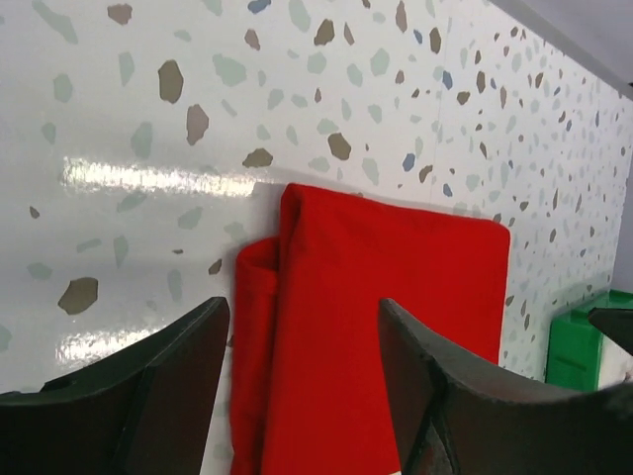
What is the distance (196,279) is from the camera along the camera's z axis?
0.213m

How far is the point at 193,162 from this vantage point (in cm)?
20.3

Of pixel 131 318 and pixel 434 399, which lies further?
pixel 131 318

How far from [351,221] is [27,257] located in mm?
170

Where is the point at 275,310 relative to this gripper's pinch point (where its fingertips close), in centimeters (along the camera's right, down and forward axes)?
(-1.9, 1.6, 7.6)

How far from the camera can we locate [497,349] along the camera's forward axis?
0.380 meters

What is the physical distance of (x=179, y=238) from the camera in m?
0.204

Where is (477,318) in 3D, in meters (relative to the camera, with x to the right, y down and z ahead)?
(0.144, 0.072, 0.357)

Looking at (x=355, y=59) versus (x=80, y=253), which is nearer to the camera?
(x=80, y=253)

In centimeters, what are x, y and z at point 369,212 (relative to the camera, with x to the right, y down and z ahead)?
(3.1, -1.9, 25.7)

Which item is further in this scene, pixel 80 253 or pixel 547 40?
pixel 547 40

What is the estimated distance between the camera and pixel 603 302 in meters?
0.569

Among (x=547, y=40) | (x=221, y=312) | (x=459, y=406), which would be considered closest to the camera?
(x=459, y=406)

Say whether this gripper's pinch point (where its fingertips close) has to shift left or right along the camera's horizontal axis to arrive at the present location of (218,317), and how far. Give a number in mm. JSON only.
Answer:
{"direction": "left", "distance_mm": 27}

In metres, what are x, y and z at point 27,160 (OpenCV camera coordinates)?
(-0.125, -0.034, 0.161)

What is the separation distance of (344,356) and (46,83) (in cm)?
22.0

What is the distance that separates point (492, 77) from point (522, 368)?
0.347m

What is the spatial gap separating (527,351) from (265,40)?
18.37 inches

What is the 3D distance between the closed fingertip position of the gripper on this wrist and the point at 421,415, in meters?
0.070

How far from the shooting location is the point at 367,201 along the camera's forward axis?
0.257 meters

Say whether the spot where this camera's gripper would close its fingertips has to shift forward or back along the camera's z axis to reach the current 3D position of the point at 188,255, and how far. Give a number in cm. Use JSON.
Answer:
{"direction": "forward", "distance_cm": 6.0}

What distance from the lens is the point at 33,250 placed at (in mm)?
167

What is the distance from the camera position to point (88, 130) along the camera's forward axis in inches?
6.80

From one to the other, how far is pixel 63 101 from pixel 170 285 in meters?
0.098

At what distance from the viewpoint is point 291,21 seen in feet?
0.741

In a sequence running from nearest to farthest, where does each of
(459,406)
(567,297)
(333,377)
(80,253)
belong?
(459,406), (80,253), (333,377), (567,297)

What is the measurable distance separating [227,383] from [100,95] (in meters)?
0.170
